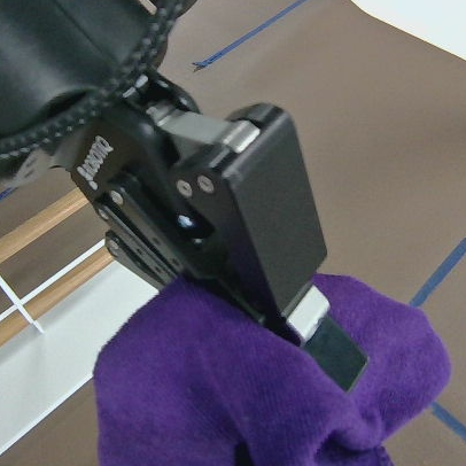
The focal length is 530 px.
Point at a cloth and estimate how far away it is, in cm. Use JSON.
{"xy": [233, 409], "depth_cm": 14.2}
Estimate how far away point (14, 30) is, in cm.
13.0
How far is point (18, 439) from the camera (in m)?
0.44
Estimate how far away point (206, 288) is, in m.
0.16
